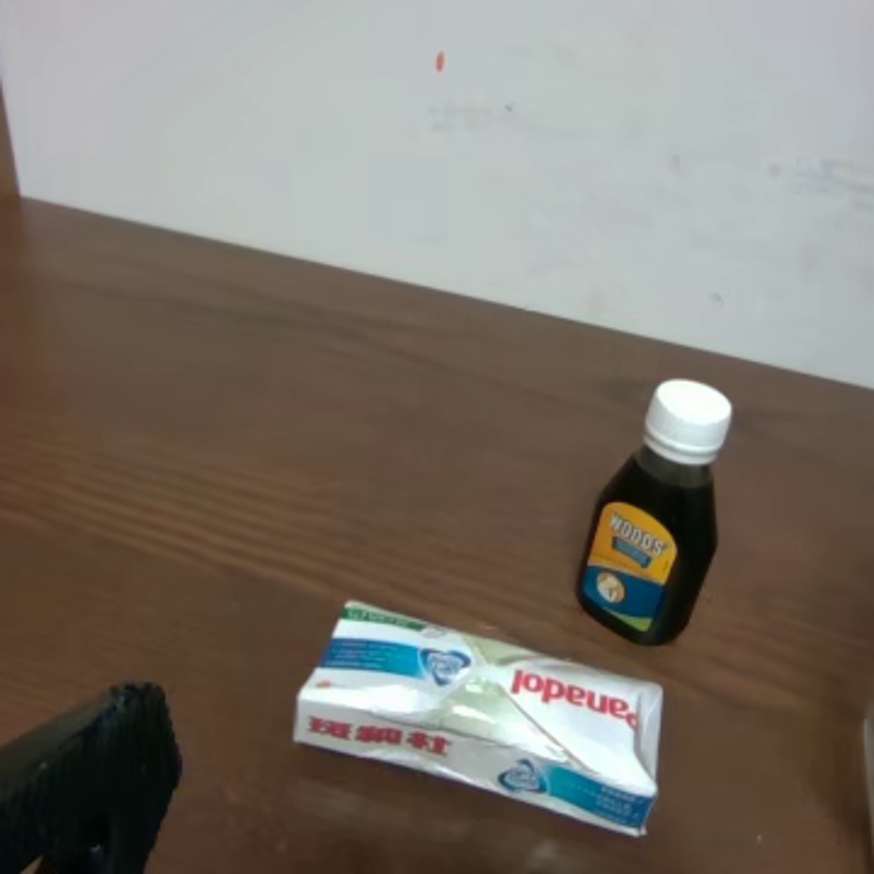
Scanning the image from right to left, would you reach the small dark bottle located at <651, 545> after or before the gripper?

Before.

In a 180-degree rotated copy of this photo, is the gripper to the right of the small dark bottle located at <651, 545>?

Yes.

